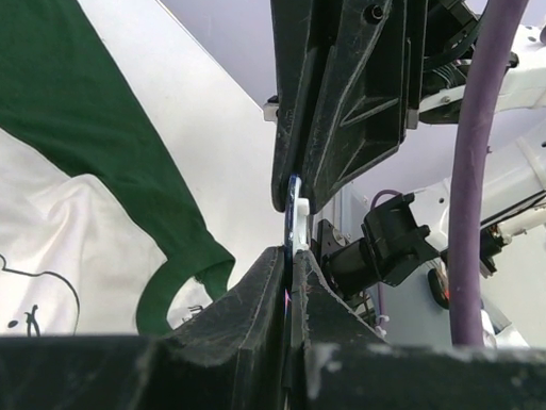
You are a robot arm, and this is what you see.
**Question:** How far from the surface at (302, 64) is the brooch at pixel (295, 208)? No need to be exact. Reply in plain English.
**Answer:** Straight line: 61 millimeters.

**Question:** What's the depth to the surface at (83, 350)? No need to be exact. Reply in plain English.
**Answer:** About 34 millimeters from the camera.

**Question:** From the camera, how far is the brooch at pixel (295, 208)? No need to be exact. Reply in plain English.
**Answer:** 153 millimeters or so.

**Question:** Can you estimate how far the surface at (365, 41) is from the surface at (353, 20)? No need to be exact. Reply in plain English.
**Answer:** The distance is about 9 millimeters.

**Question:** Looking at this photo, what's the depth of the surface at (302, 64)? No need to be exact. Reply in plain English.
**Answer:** 178 millimeters from the camera.

